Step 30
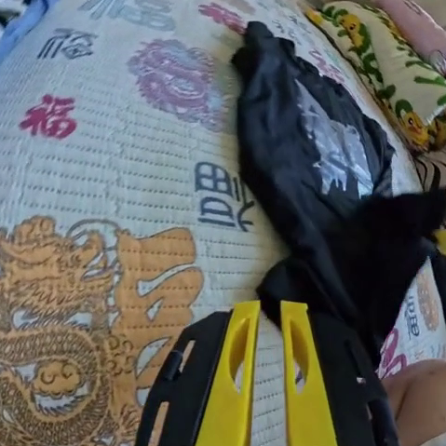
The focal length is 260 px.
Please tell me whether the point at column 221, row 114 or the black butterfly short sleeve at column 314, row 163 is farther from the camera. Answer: the black butterfly short sleeve at column 314, row 163
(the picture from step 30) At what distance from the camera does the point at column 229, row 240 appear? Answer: 0.236 m
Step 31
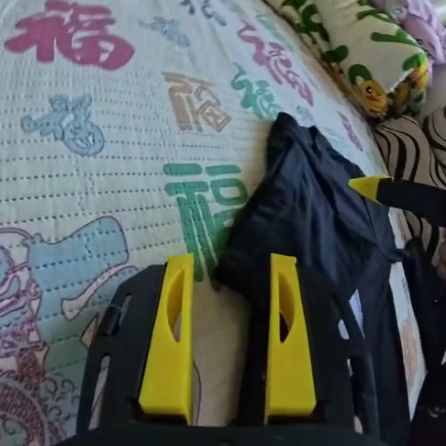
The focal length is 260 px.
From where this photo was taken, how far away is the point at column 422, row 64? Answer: 0.616 m
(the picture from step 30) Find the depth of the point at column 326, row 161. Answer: 0.392 m
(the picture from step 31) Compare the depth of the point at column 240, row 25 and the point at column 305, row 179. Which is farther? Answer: the point at column 240, row 25
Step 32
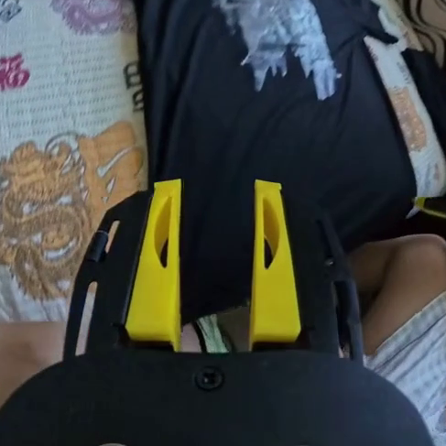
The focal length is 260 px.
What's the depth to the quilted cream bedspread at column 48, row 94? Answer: 0.217 m
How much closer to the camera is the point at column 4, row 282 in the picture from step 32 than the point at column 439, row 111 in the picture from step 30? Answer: 0.622 m
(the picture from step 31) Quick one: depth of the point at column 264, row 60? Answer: 0.415 m
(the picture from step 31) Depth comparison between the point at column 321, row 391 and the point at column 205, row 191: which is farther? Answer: the point at column 205, row 191
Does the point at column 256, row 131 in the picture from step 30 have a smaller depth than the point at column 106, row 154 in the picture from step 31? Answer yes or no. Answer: no
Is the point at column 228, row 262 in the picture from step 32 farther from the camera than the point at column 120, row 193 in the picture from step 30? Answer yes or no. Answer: yes
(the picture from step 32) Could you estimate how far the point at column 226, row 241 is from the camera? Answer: 0.292 m
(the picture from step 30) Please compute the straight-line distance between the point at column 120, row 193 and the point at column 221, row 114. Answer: 0.163 m
